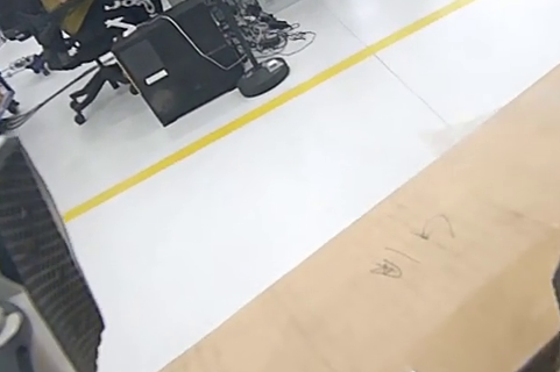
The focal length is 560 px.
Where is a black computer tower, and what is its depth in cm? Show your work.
Pixel: (179, 59)
Edges: (138, 88), (224, 34)
Apparent size = sqrt((224 - 138)^2 + (88 - 34)^2) = 102 px
Physical size: about 47.9 cm
Depth = focal length * physical size / apparent size = 560 * 47.9 / 102 = 263.0 cm
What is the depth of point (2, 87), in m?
4.222
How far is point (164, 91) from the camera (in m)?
2.653
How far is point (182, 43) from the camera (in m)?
2.583
